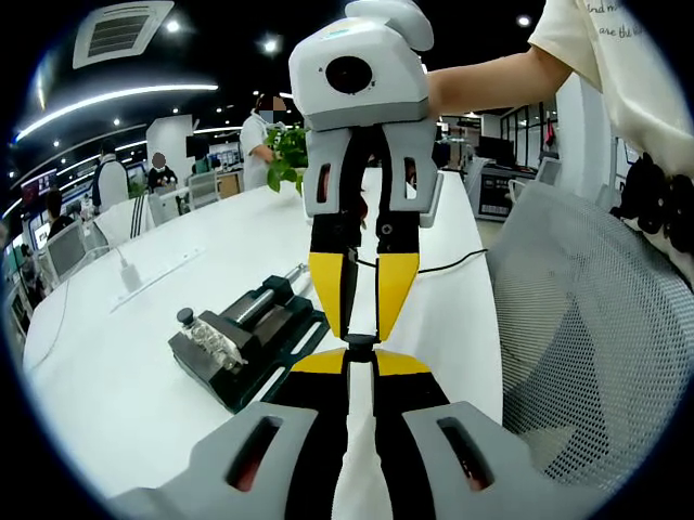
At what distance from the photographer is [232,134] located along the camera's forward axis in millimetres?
4833

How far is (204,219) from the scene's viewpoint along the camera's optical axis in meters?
0.747

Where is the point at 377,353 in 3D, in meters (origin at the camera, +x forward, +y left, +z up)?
(0.109, -0.011, -0.052)

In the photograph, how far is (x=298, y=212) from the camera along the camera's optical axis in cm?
68.8

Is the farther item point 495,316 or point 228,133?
point 228,133

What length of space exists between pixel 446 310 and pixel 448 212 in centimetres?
44.0

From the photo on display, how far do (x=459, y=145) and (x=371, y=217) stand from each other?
16.675ft

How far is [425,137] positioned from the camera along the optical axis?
0.388ft

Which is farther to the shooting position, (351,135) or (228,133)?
(228,133)

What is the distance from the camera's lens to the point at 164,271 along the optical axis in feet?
1.217

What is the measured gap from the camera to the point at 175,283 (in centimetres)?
32.9

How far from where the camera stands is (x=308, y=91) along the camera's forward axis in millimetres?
98

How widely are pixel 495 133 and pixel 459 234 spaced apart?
600.1 cm

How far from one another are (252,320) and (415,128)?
21.9cm

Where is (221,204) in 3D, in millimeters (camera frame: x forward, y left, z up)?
(974, 654, 236)

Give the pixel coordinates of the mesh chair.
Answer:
(586, 325)

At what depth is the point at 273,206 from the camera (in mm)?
801

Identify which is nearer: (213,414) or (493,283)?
(213,414)
